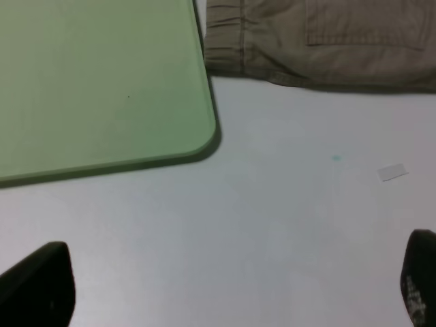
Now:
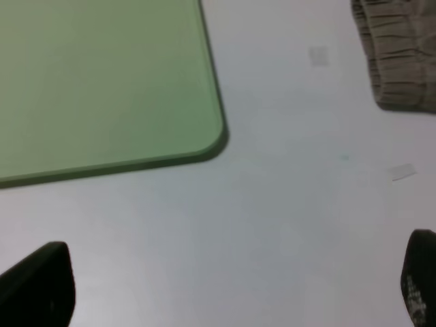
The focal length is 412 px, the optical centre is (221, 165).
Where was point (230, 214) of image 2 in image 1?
[223, 215]
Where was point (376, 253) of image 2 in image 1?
[367, 252]
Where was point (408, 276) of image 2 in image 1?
on the gripper
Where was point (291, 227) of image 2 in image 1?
[283, 227]
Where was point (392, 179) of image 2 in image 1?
[383, 179]
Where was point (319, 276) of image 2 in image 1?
[310, 276]
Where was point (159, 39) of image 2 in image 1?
[153, 40]
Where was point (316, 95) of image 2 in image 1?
[308, 95]
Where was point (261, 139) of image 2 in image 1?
[254, 139]
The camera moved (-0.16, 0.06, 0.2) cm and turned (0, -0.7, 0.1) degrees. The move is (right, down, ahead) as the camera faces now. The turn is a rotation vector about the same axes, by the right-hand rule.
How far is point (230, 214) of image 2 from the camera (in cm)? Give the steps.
In image 1: (223, 215)
Lens distortion: small
With the camera's turn undone = (223, 215) rotated by (0, 0.7, -0.1) degrees = (228, 215)
Disparity in x = 228 − 230 = -2 px, too small to triangulate
Estimated depth ≈ 37.0 cm
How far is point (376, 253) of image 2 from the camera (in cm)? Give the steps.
In image 1: (367, 252)
Lens distortion: small
With the camera's turn undone = (367, 252) rotated by (0, 0.7, -0.1) degrees = (373, 252)
Disparity in x = 373 − 376 = -3 px, too small to triangulate
Estimated depth ≈ 35.3 cm
